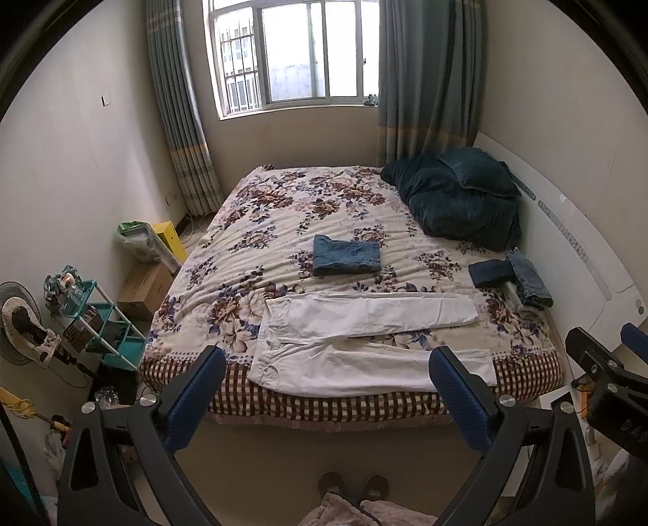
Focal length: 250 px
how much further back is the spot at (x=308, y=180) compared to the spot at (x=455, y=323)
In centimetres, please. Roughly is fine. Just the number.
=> 87
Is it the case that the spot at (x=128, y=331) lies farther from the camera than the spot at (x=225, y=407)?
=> Yes.
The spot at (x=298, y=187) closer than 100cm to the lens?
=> No.
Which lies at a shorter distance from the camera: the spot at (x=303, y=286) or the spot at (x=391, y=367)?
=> spot at (x=391, y=367)
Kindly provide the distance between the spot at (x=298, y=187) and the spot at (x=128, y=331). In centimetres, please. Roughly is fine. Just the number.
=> 152
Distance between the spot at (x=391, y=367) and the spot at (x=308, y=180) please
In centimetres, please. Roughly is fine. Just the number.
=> 142
